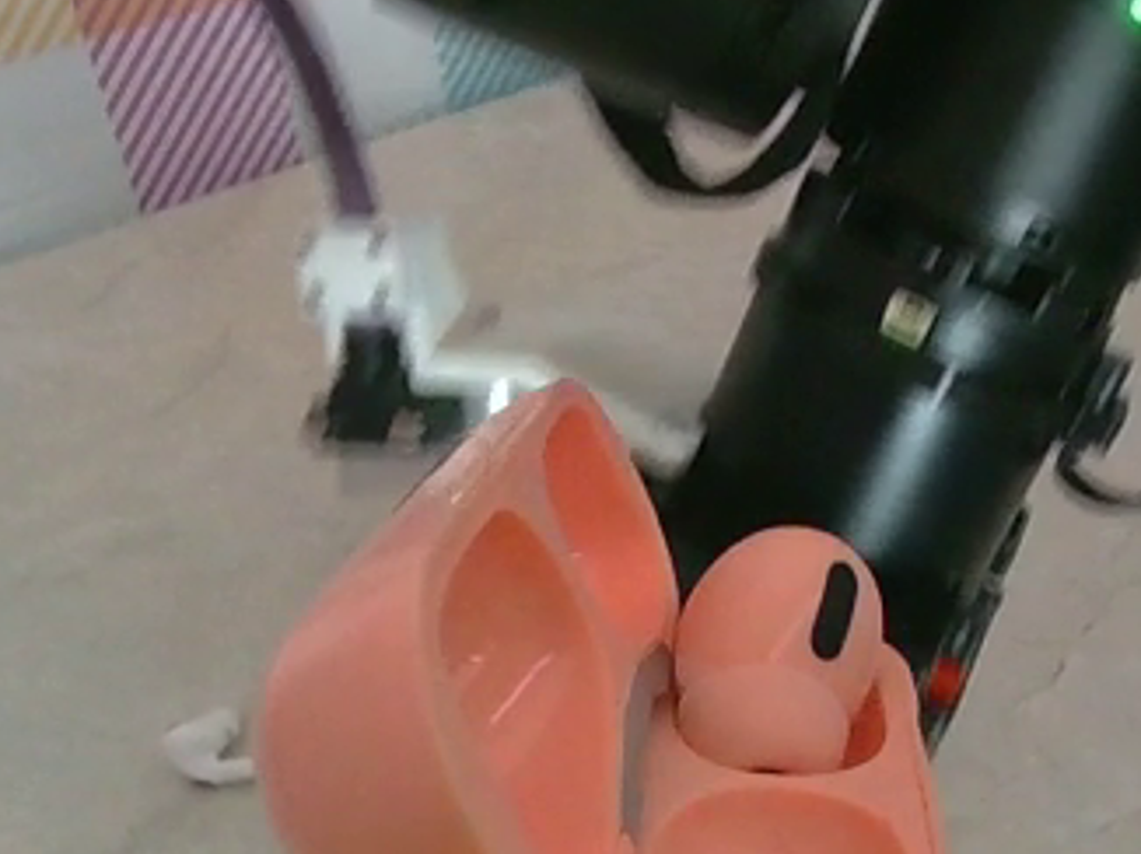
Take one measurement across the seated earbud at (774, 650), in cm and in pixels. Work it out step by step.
True size ≈ 1.4 cm
Edges: (688, 610), (865, 693)
Size in the image = √((865 − 688)² + (693 − 610)²) = 195 px
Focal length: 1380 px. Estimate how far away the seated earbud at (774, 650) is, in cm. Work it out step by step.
Depth = focal length × true size ÷ size in the image = 1380 × 1.4 ÷ 195 = 9.9 cm
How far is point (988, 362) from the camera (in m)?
0.20
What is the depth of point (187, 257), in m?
0.62
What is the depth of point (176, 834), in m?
0.39
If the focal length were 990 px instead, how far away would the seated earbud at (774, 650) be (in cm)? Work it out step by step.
Depth = focal length × true size ÷ size in the image = 990 × 1.4 ÷ 195 = 7.1 cm
